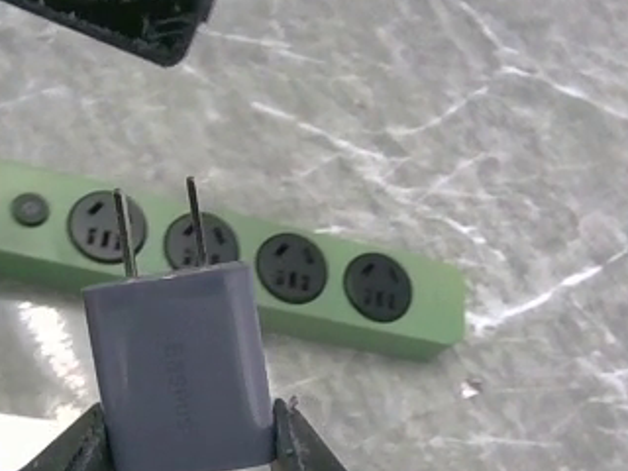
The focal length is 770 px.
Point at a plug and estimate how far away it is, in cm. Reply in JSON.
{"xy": [177, 340], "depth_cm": 12.5}
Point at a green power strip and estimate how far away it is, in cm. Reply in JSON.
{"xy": [24, 228], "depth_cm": 34.6}
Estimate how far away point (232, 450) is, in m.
0.126
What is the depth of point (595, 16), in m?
0.531
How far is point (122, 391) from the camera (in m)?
0.126
